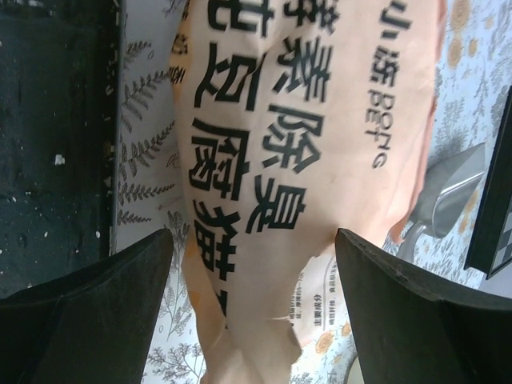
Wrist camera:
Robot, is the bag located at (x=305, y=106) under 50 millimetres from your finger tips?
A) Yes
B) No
B)
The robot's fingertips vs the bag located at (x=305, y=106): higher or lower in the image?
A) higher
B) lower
B)
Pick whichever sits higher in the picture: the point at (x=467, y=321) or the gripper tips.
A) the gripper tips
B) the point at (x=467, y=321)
A)
